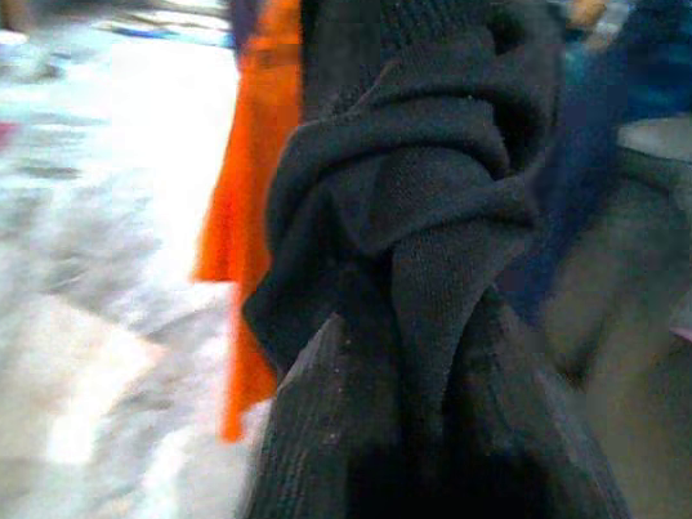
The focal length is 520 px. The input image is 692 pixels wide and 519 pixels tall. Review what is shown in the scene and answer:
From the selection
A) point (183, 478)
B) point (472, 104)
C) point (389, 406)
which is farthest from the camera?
point (183, 478)

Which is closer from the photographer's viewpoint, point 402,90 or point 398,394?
point 398,394

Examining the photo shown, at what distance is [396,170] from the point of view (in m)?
0.082

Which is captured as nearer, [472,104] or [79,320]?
[472,104]

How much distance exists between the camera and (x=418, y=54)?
88 millimetres

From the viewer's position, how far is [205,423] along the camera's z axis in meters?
0.924

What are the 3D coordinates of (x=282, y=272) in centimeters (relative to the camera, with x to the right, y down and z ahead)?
(-1.2, 0.3, 10.4)

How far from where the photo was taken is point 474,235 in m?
0.074

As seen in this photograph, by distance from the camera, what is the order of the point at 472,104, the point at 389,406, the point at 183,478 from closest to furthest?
the point at 389,406 → the point at 472,104 → the point at 183,478

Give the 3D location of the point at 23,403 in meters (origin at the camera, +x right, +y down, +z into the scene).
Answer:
(-0.556, 0.249, 0.915)

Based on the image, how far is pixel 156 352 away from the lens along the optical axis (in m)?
1.033

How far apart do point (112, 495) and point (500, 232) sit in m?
0.911

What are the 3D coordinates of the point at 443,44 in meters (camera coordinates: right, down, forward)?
(0.016, -0.036, 0.087)

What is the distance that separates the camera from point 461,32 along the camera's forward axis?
8.8 centimetres

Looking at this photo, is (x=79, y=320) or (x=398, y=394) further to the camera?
(x=79, y=320)

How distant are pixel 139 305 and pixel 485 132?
1.152 m

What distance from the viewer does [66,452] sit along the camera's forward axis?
2.817ft

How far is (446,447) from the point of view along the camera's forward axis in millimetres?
61

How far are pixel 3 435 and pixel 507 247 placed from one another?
1031mm

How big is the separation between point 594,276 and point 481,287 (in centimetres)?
88.7

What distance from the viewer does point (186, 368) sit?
101.0cm

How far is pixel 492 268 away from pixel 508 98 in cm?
3.2
